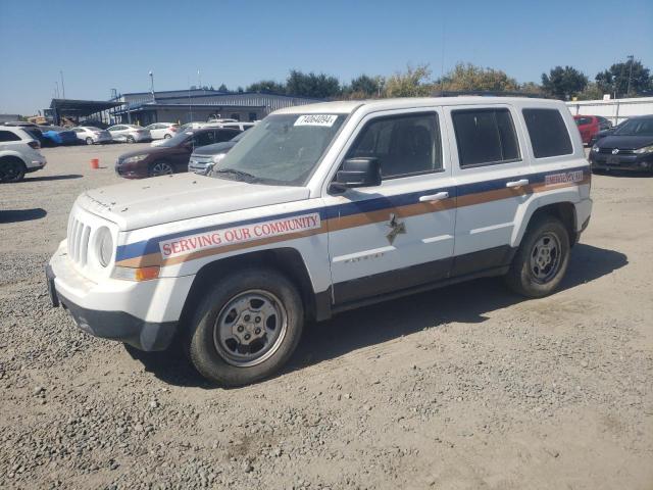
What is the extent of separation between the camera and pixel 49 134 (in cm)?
3862

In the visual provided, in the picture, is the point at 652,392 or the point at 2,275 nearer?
the point at 652,392

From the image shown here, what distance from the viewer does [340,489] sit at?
2.88 meters

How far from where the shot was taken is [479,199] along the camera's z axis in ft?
15.8

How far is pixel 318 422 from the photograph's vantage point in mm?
3500

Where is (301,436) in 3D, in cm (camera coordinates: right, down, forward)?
(-15, 117, 335)

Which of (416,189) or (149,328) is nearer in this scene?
(149,328)

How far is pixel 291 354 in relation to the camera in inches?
163

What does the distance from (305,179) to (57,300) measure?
204 cm

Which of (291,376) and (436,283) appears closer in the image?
(291,376)

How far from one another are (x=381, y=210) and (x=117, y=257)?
1948 millimetres

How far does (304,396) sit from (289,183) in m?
1.56

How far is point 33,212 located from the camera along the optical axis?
10.7 m

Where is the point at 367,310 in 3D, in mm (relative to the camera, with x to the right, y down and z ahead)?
(407, 648, 5406)

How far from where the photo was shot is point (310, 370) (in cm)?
418

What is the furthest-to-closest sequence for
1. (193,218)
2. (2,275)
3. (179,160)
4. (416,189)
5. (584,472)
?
(179,160)
(2,275)
(416,189)
(193,218)
(584,472)

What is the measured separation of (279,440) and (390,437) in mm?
674

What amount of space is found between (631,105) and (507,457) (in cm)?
4040

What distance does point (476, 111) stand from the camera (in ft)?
16.2

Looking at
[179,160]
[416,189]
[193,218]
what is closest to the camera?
[193,218]

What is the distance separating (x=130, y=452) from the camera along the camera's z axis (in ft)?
10.5

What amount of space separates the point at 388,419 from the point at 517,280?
255 centimetres

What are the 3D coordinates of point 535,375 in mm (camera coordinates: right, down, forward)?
(1534, 957, 4035)
